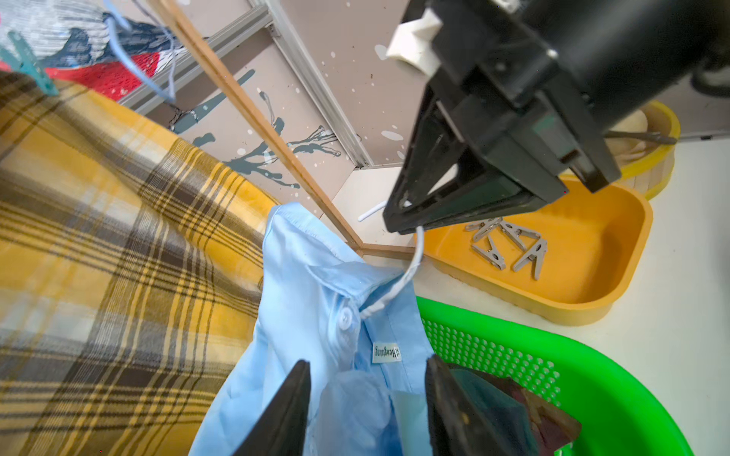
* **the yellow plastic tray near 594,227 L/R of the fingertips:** right
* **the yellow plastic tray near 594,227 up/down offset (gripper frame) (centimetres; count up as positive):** -6.3
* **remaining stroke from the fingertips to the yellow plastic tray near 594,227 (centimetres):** 22.6
